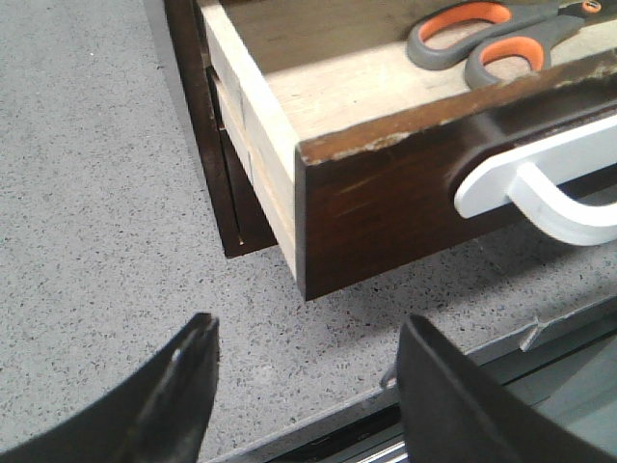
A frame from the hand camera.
What horizontal-and-vertical displacement aligns the gripper with the drawer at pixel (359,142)? I need it in inches. Reply in plain English. To aim the arm at the drawer, jog it 1 in right and 2 in up.
For alignment with the scissors, how should the TCP move across and up or down in its own frame? I need it in inches. Reply in plain English. Aiming the tool tip at the scissors without moving forward requires 5 in right and 3 in up.
